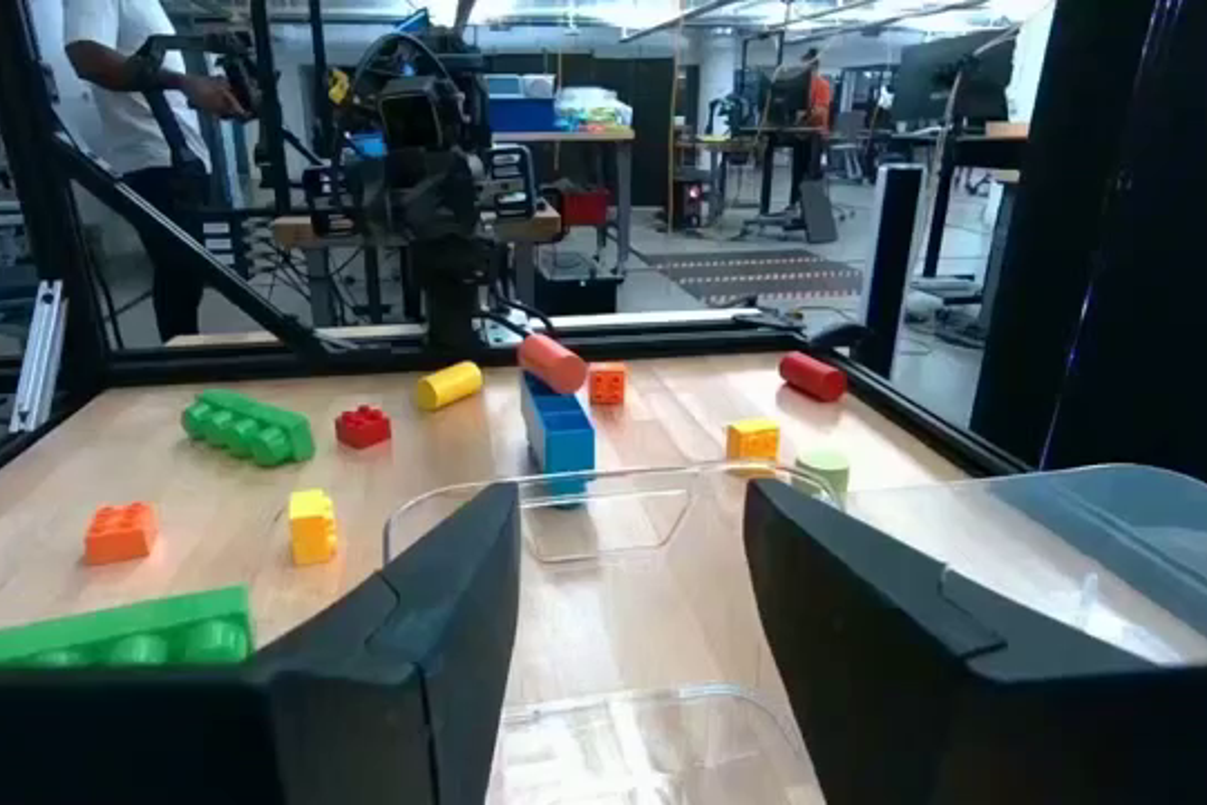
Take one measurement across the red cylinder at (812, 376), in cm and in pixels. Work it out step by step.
Actual span: about 6.7 cm
Edge pixels: (781, 361), (843, 392)
Span in pixels = sqrt((843 - 781)^2 + (392 - 361)^2) = 69 px
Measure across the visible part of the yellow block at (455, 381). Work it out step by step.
Actual span: about 6.5 cm
Edge pixels: (417, 399), (478, 372)
Span in pixels = sqrt((478 - 417)^2 + (399 - 372)^2) = 67 px
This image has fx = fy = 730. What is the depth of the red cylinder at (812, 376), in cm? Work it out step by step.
Distance = focal length * actual span / span in pixels = 730 * 6.7 / 69 = 70.9 cm
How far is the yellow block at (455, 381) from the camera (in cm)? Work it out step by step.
Distance = focal length * actual span / span in pixels = 730 * 6.5 / 67 = 70.8 cm
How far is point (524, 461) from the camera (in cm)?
56.4
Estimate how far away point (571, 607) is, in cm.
37.8
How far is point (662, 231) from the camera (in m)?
5.004
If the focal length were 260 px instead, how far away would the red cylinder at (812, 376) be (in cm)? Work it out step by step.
Distance = focal length * actual span / span in pixels = 260 * 6.7 / 69 = 25.2 cm
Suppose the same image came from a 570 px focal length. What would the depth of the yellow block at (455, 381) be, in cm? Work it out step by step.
Distance = focal length * actual span / span in pixels = 570 * 6.5 / 67 = 55.3 cm
